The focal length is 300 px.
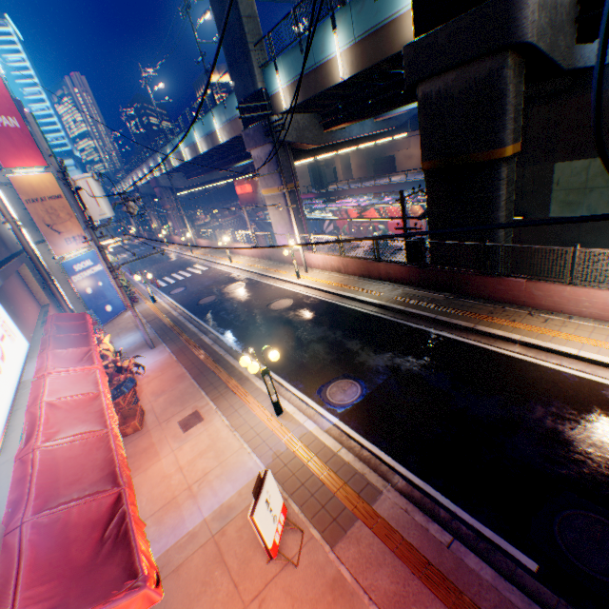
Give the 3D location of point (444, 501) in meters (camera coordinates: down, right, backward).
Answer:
(3.87, 2.75, -5.96)

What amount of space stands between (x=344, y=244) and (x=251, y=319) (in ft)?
97.3

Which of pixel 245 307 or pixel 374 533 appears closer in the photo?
pixel 374 533

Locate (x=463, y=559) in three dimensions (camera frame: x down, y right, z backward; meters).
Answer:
(4.15, 2.59, -4.94)

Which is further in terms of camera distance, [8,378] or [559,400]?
[559,400]

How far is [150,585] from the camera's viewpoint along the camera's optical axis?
2623 millimetres

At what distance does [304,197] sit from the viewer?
54125mm

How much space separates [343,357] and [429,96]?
10373mm

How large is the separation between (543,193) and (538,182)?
0.75 meters

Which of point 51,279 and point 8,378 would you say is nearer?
point 8,378

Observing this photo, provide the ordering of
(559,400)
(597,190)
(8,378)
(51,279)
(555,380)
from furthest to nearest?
(597,190) → (51,279) → (555,380) → (559,400) → (8,378)

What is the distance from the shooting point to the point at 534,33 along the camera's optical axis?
9109 millimetres

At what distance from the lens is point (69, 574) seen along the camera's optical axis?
2.72 meters

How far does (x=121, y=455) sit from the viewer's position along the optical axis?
419cm

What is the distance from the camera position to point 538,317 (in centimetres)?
1002

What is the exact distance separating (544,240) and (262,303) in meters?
17.8

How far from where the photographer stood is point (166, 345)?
48.2 ft

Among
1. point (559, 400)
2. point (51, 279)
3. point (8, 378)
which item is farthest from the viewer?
point (51, 279)

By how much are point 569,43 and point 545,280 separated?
8616mm

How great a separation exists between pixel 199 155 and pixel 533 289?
104ft

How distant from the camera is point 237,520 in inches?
251

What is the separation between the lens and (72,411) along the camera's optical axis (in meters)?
5.05

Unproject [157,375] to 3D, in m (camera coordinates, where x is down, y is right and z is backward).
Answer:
(2.89, -6.00, -12.42)
